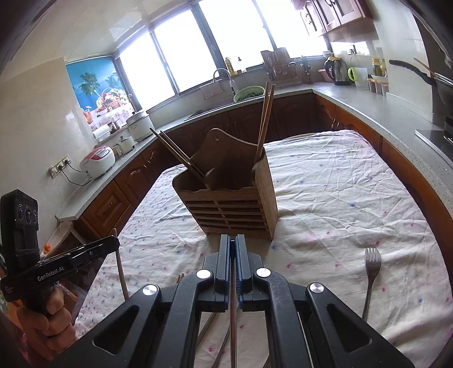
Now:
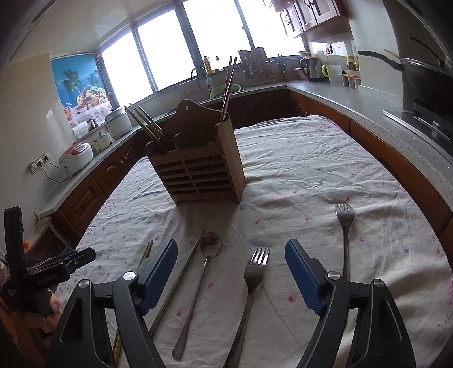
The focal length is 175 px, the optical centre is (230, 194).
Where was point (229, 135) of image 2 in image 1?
[265, 174]
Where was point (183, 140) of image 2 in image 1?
[215, 179]
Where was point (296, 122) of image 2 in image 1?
[327, 138]
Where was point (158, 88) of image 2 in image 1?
[180, 89]
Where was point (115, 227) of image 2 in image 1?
[143, 251]
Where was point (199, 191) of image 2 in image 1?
[231, 227]
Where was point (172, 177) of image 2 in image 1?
[203, 212]
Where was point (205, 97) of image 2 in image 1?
[229, 100]
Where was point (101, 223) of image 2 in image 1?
[127, 243]
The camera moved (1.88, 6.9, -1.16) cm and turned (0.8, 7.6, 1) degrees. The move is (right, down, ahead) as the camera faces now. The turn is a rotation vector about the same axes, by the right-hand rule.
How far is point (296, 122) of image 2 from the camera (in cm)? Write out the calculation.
Same point in image 1: (327, 138)
Lens distortion: too large to triangulate
Depth by eye ≈ 52.9 cm
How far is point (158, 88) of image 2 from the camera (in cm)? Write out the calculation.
Same point in image 1: (180, 89)
Lens distortion: too large to triangulate
Depth by eye ≈ 184.0 cm
